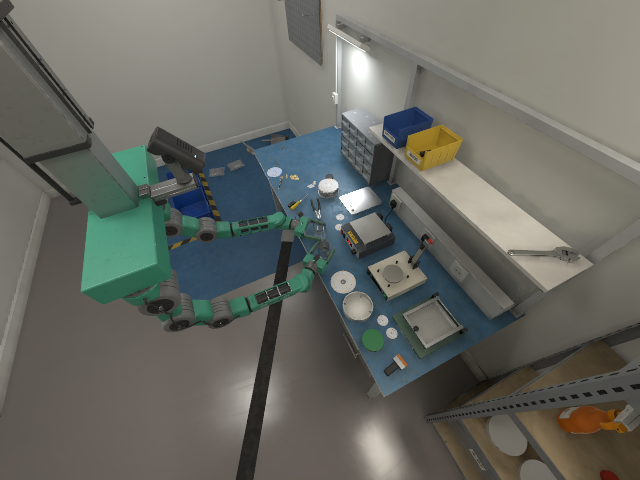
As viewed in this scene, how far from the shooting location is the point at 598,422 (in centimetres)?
68.5

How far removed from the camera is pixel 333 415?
161.4 cm

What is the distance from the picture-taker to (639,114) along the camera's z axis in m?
0.652

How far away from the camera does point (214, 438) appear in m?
1.575

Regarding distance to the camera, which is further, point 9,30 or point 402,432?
point 402,432

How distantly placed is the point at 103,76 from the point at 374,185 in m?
2.699

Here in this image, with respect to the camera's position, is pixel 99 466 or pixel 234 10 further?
pixel 234 10

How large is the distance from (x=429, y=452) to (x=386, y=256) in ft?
3.783

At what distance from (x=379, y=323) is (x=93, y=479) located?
6.105ft

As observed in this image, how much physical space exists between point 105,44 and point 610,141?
3381mm

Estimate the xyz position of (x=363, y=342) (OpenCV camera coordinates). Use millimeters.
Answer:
(181, 427, 1097)

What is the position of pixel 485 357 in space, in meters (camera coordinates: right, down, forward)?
(0.982, 0.697, 1.561)

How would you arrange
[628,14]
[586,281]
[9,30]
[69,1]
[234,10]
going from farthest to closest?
1. [234,10]
2. [69,1]
3. [586,281]
4. [628,14]
5. [9,30]

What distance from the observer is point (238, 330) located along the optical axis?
6.415ft

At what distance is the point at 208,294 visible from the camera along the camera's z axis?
214.2cm

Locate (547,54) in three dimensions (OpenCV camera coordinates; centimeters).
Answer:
(66.9, -54.5, 77.3)

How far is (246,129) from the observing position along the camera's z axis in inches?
131.45

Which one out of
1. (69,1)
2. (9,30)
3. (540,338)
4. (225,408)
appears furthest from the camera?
(69,1)

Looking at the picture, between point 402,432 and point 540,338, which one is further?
point 402,432

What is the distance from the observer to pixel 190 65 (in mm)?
2627

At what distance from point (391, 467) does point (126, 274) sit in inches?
65.90

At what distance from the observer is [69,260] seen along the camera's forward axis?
2416 mm

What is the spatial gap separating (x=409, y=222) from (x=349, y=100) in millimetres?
1047
